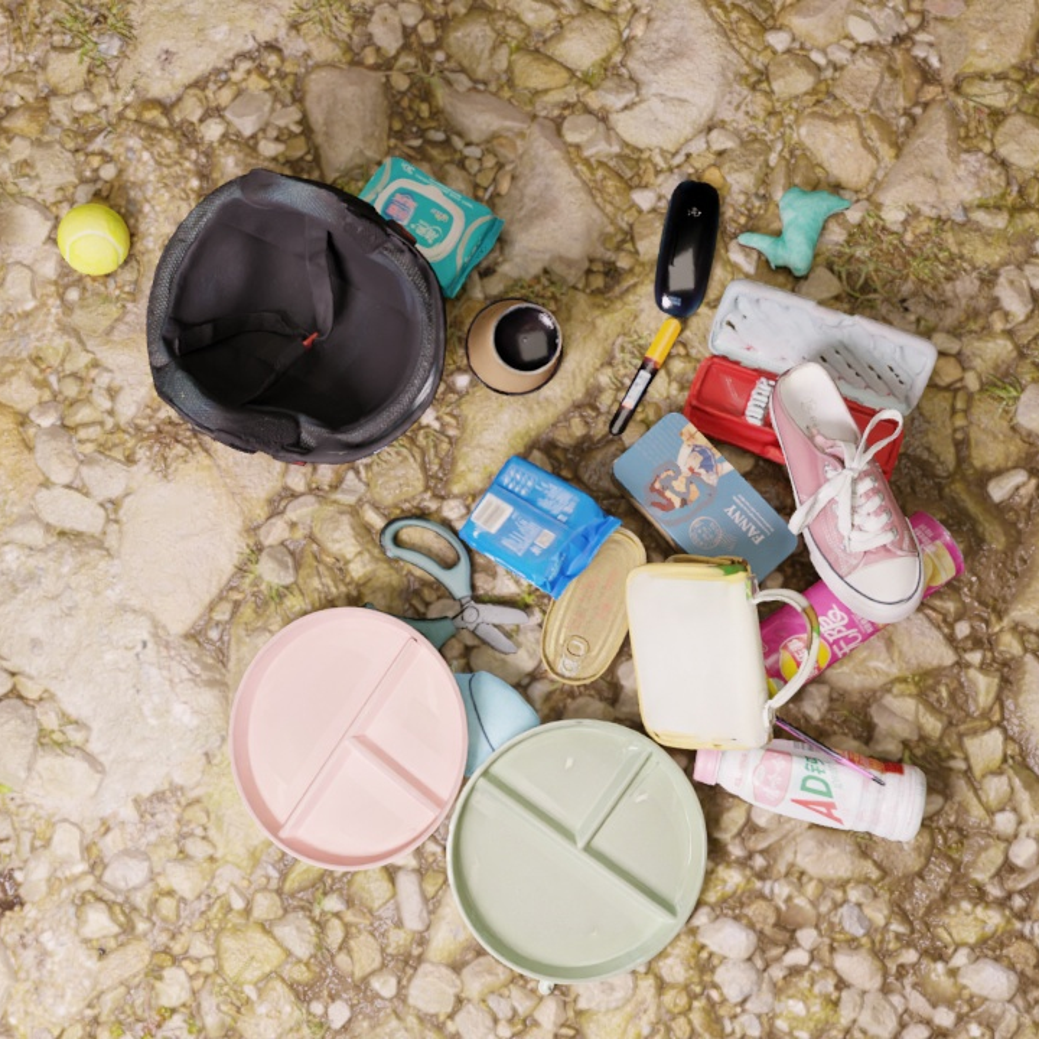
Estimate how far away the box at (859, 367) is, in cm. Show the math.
Edge pixels: (709, 332), (918, 403)
Real size across the line of sight: about 20.3 cm
Apparent size = sqrt((918 - 709)^2 + (403 - 332)^2) = 221 px
Focal length: about 1320 px
Depth = focal length * real size / apparent size = 1320 * 20.3 / 221 = 121.2 cm
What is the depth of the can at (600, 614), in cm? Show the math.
Edge pixels: (633, 532), (558, 680)
Real size across the line of sight: about 15.1 cm
Apparent size = sqrt((633 - 558)^2 + (680 - 532)^2) = 166 px
Depth = focal length * real size / apparent size = 1320 * 15.1 / 166 = 120.1 cm
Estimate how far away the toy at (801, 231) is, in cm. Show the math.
Edge pixels: (821, 190), (773, 267)
Real size across the line of sight: about 8.6 cm
Apparent size = sqrt((821 - 773)^2 + (267 - 190)^2) = 91 px
Depth = focal length * real size / apparent size = 1320 * 8.6 / 91 = 124.7 cm
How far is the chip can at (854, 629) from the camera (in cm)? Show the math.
Edge pixels: (765, 672), (954, 539)
Real size across the line of sight: about 20.7 cm
Apparent size = sqrt((954 - 765)^2 + (672 - 539)^2) = 231 px
Depth = focal length * real size / apparent size = 1320 * 20.7 / 231 = 118.3 cm
